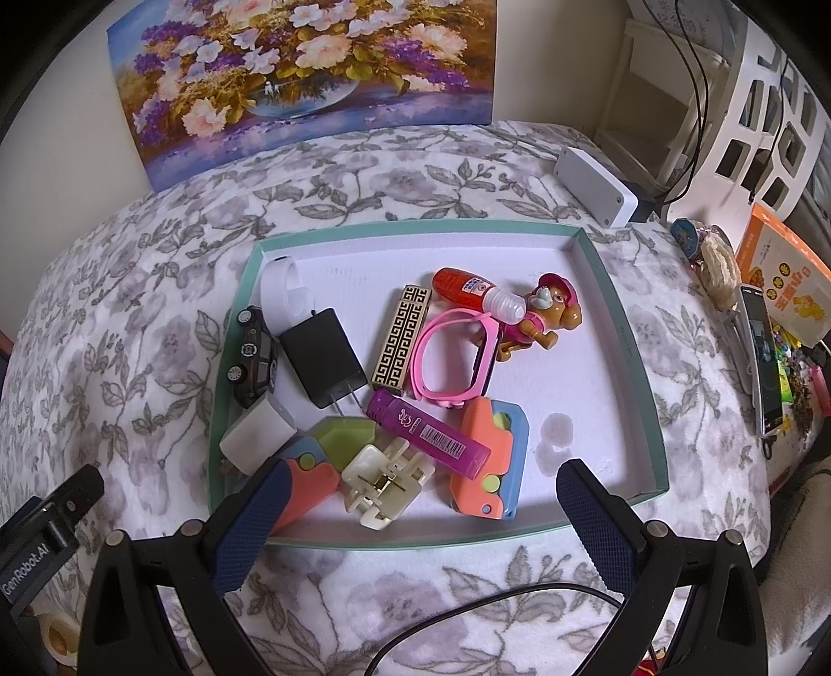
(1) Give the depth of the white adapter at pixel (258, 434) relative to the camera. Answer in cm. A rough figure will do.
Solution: Estimated at 16 centimetres.
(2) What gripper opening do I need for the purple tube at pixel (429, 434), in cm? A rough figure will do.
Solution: Approximately 2 centimetres.
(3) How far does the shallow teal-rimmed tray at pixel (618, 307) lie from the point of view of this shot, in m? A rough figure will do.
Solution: Estimated at 0.21 metres.
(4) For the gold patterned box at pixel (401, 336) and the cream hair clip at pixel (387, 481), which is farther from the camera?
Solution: Probably the gold patterned box.
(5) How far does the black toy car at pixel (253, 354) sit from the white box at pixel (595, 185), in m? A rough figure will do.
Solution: About 0.37 metres, straight-line.
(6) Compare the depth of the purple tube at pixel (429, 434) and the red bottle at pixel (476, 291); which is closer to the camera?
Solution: Pretty sure it's the purple tube.
